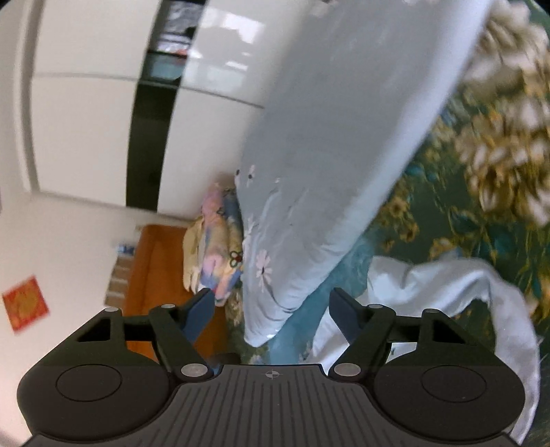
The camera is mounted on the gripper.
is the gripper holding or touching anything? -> nothing clearly held, just white cloth by the jaws
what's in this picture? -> it's a tilted view of a bedroom, with black gripper jaws in front of a bed that has a dark green floral sheet and pale fabric on it.
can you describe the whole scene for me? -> the camera is turned sideways and looks across a bed with a dark green floral sheet, a large pale grey cloth and some white fabric. behind it there's some brown furniture, a patterned pinkish bundle and glossy white panels with a dark band. two black gripper jaws stick up in the foreground.
What is the true 3D distance from the surface at (298, 130) to the surface at (406, 230)? (in centimetres) Round it. Digits only. -> 51
